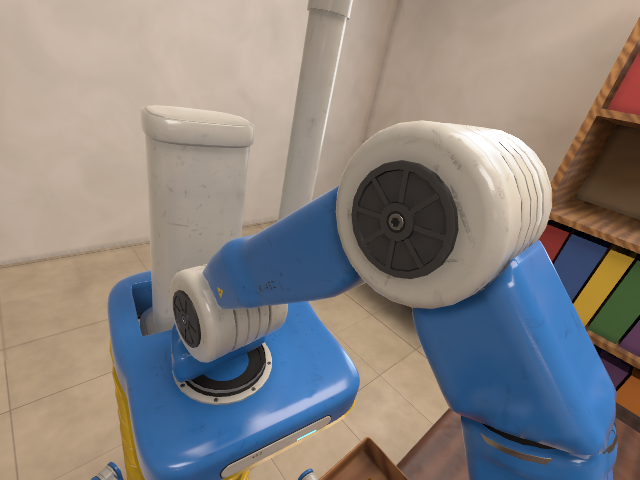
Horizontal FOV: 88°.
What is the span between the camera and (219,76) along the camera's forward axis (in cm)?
229.1

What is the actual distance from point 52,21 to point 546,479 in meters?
2.396

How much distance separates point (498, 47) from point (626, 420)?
251.0 cm

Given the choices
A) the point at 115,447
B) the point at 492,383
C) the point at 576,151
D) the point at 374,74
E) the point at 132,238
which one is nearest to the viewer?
the point at 492,383

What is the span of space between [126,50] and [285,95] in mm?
1169

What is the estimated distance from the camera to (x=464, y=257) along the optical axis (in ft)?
0.483

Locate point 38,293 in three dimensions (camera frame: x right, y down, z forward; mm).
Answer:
(-1565, 297, 1825)

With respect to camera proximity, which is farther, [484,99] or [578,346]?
[484,99]

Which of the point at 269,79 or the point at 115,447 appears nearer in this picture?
the point at 115,447

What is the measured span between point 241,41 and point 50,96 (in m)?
1.205

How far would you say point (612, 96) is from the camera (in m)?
1.484

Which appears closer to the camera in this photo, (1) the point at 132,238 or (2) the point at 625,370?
(2) the point at 625,370

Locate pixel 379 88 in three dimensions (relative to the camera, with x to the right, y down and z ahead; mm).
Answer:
(604, -1537, 3331)

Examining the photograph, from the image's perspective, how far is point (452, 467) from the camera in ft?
2.040

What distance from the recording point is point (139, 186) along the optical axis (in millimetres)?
2276

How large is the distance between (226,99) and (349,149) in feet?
4.936

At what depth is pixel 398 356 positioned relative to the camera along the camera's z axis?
194.3cm

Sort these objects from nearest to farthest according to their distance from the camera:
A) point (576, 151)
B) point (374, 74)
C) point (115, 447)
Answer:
point (115, 447) → point (576, 151) → point (374, 74)

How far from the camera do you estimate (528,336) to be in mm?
147

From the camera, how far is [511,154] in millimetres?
162

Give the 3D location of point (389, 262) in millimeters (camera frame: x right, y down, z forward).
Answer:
(37, 12, 173)

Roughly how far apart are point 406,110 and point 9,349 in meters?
3.293

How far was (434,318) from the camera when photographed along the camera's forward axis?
6.97 inches
